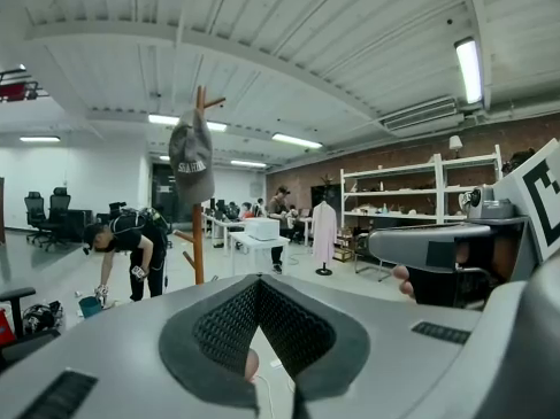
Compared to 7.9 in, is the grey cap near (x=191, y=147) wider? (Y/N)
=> N
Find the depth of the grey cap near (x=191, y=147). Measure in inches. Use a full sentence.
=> Relative to the camera, the grey cap near (x=191, y=147) sits at a depth of 17.9 in.
